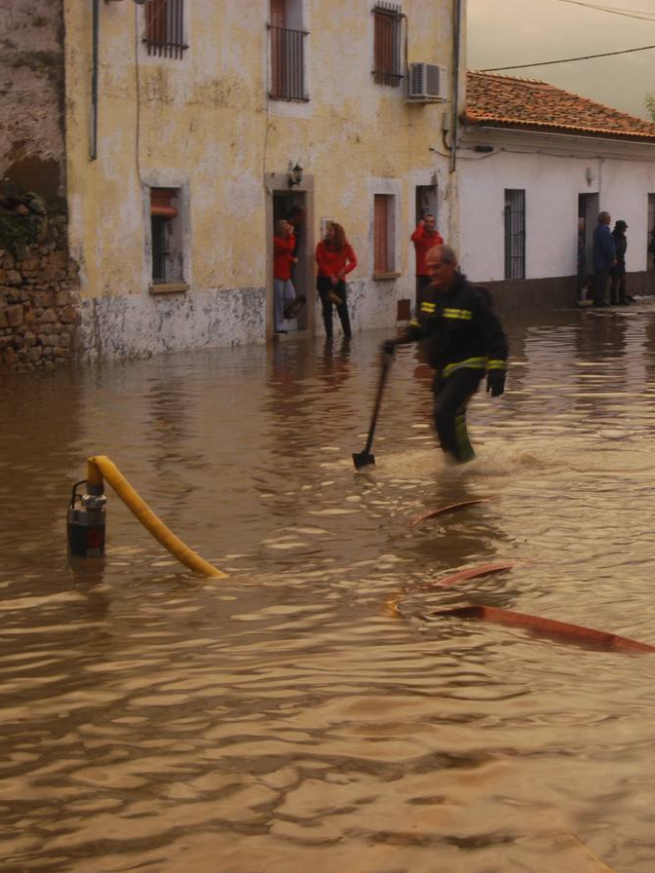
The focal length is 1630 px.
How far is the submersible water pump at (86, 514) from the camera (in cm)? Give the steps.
Opposite edges: (87, 480), (84, 558)
Actual size ≈ 37.9 cm
Apparent size = √((87 − 84)² + (558 − 480)²) = 78 px
Distance = focal length × actual size ÷ apparent size = 1630 × 37.9 ÷ 78 = 792.0 cm
